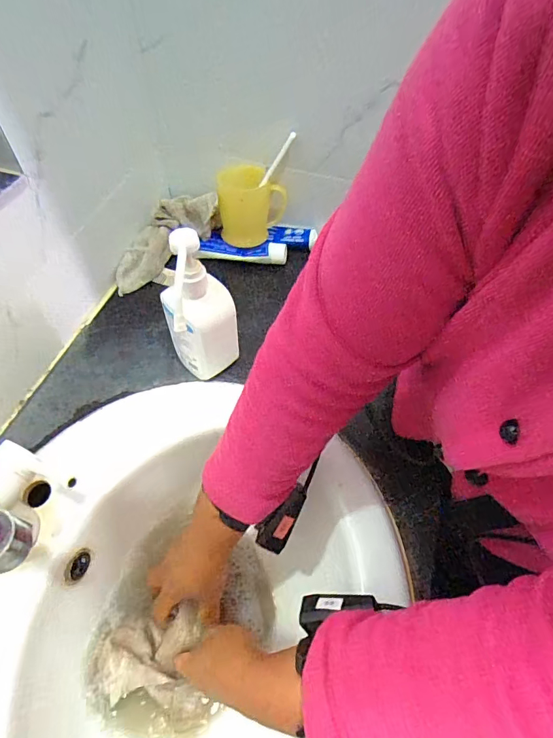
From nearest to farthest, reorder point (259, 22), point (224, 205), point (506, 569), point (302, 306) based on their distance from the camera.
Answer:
1. point (302, 306)
2. point (506, 569)
3. point (259, 22)
4. point (224, 205)

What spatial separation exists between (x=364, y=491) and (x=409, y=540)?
6.8 cm

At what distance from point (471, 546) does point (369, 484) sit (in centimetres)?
11.9

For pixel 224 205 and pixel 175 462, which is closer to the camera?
pixel 175 462

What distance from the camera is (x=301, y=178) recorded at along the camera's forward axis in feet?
2.068

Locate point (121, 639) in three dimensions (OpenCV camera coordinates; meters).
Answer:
(-0.178, 0.310, 0.485)

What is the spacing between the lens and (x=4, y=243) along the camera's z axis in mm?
466

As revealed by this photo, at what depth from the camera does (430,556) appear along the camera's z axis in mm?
441

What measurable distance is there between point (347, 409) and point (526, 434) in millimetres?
139

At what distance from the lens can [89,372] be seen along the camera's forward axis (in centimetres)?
56.8

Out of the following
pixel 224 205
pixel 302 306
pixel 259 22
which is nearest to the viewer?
pixel 302 306

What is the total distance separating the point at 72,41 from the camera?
47.8cm

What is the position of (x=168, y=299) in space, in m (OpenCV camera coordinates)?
(-0.122, -0.078, 0.476)

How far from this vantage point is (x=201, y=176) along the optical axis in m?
0.743

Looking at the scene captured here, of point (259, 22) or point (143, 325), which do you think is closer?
point (259, 22)

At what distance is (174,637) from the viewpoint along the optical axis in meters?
0.479

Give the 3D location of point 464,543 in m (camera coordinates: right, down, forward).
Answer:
(0.193, 0.179, 0.435)

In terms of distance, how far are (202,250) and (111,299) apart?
0.163 m

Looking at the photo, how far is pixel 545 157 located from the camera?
167mm

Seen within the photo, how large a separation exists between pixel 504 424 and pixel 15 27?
2.198 ft

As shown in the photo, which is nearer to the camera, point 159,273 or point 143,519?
point 143,519

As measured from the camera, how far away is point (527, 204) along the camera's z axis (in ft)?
0.584

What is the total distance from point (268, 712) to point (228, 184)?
59.5cm
